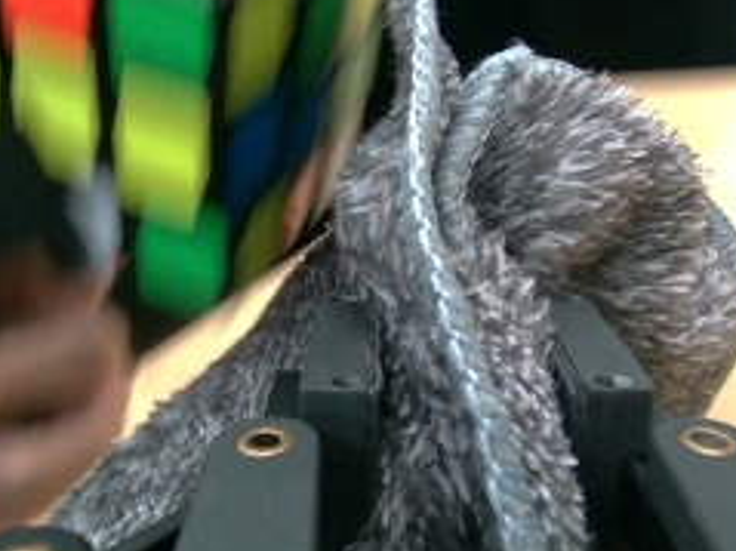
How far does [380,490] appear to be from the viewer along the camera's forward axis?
0.08m

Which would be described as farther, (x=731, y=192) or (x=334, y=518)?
(x=731, y=192)

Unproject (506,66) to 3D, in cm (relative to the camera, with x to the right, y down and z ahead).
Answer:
(2.2, -3.3, 10.6)

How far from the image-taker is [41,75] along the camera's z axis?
0.10 m

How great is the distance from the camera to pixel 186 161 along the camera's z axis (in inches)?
4.23

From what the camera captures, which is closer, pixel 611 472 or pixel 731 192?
pixel 611 472

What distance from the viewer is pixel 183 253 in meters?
0.12

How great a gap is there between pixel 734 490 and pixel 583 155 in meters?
0.06

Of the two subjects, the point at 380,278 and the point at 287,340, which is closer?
the point at 380,278

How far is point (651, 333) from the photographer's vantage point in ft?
0.41

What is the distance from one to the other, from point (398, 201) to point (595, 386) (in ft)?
0.12

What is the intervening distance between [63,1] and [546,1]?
4.855ft

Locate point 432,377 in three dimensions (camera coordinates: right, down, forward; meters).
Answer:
(0.008, 0.012, 0.080)

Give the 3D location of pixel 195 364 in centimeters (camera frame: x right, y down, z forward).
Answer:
(-11.9, 6.2, 46.7)

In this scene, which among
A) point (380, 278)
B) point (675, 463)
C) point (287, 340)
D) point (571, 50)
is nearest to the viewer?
point (675, 463)

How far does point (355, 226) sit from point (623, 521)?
2.04 inches

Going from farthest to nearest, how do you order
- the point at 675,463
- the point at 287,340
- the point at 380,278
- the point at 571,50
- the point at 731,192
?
1. the point at 571,50
2. the point at 731,192
3. the point at 287,340
4. the point at 380,278
5. the point at 675,463

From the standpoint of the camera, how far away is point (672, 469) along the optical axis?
66 mm

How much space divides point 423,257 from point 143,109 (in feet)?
0.16

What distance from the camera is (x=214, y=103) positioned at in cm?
10.2

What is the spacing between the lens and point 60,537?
0.06m

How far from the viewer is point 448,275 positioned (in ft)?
0.27

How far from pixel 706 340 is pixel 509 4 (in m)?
1.46
